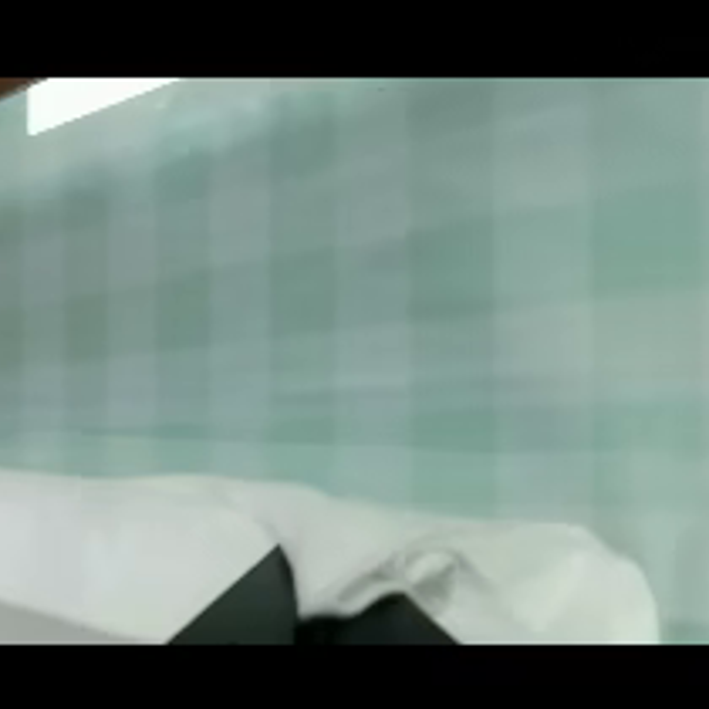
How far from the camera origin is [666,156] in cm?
32.6

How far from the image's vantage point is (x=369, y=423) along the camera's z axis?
374 mm

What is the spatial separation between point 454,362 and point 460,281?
0.122ft

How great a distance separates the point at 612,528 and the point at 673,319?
0.09 meters

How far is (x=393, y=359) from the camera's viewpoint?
37.2 centimetres

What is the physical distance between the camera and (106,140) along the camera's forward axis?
1.569 ft

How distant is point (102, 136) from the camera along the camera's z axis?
480 mm

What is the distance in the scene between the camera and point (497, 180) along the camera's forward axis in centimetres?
35.7

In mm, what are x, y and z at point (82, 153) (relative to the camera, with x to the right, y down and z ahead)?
(-172, -127, 488)

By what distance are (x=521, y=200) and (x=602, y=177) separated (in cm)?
3.4

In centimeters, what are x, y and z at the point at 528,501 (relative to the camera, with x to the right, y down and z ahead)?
(7.4, 6.3, 33.4)

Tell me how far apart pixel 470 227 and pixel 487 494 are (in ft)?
0.40

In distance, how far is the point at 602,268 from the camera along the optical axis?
1.087 feet

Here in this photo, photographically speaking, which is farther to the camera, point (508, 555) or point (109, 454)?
point (109, 454)

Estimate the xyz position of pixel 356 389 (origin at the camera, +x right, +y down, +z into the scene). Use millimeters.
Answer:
(1, 17, 380)

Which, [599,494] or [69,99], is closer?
[599,494]

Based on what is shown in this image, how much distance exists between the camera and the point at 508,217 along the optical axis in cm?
35.3

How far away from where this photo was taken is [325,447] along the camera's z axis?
384mm

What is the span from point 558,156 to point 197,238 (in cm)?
19.9

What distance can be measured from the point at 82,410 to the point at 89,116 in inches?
7.26
